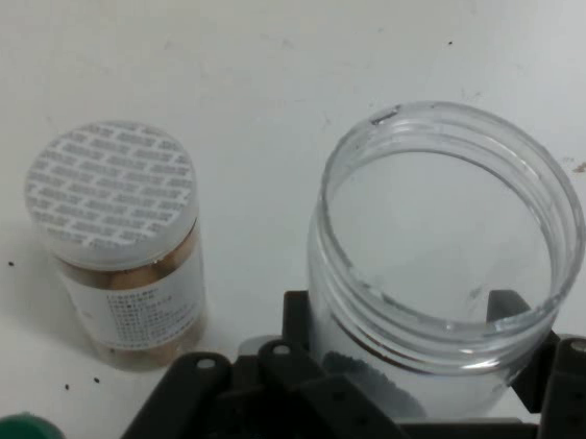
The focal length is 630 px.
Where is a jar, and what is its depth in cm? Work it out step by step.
Position in the image: (111, 187)
Endpoints: (59, 275), (197, 211)
Span in the image = sqrt((197 - 59)^2 + (275 - 211)^2) = 152 px
True span ≈ 6.1 cm
Distance = focal length * true span / span in the image = 630 * 6.1 / 152 = 25.3 cm
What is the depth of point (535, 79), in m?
0.467
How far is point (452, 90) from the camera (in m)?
0.456
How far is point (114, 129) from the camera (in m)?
0.260
